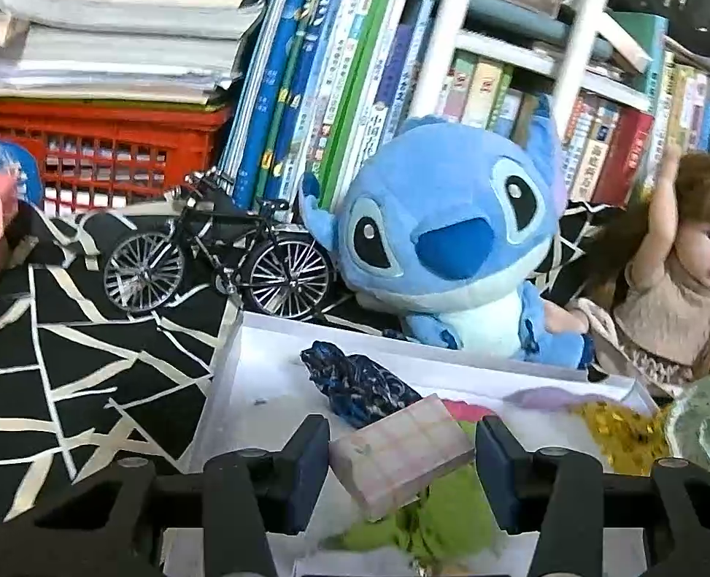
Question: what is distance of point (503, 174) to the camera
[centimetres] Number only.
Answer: 32.6

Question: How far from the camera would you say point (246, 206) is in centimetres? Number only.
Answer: 42.2

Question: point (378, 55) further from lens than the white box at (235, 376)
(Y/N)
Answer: Y

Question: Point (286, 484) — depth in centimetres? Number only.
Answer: 10.0

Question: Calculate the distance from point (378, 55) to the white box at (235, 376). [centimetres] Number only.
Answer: 27.1

